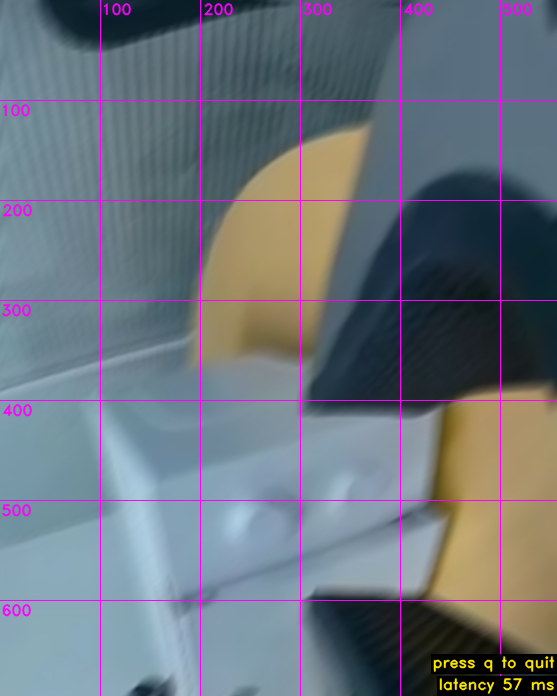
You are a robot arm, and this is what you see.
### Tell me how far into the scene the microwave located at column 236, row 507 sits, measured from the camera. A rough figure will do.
Approximately 26 cm.

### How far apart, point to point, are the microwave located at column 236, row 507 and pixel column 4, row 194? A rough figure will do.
Around 72 cm.

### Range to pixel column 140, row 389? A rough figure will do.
Approximately 44 cm.

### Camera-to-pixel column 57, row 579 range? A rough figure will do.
158 cm.

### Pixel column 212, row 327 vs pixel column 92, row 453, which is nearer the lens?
Looks like pixel column 212, row 327.

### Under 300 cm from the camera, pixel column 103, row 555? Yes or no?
Yes

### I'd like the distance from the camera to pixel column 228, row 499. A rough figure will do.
Estimated at 25 cm.

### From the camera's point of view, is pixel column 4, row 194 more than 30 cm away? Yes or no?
Yes

